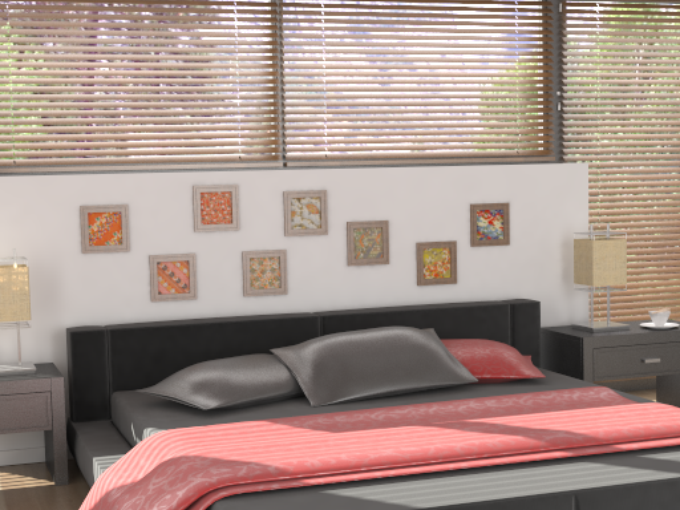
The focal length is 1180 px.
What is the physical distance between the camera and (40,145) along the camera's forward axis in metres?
5.13

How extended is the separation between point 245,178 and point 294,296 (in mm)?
572

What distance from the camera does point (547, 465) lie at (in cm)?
342

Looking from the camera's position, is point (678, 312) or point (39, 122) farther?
point (678, 312)

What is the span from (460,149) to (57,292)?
2.08 m

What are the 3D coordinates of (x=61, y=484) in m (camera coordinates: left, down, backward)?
(1.08, 0.89, -4.52)

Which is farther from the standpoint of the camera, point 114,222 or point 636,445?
point 114,222

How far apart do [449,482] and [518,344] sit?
2.26 meters

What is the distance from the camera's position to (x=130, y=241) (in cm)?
500

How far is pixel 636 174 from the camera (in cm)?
621

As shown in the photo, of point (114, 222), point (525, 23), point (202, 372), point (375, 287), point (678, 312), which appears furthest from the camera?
point (678, 312)

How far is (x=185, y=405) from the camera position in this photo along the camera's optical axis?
4.46 m

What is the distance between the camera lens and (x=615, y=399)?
426cm

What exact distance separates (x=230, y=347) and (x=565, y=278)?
1741mm

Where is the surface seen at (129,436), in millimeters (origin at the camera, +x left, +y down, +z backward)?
(788, 679, -4378)

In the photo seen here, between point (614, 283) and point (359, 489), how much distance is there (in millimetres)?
2613

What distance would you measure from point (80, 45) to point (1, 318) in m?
1.36

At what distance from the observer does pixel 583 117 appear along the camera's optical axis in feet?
19.7

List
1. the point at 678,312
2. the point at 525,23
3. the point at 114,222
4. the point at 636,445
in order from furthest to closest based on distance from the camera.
1. the point at 678,312
2. the point at 525,23
3. the point at 114,222
4. the point at 636,445

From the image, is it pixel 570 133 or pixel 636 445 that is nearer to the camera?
pixel 636 445

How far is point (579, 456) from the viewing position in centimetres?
353

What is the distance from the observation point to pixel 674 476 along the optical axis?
10.7 feet

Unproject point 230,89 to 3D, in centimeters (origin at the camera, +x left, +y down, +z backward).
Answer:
(50, -76, -540)
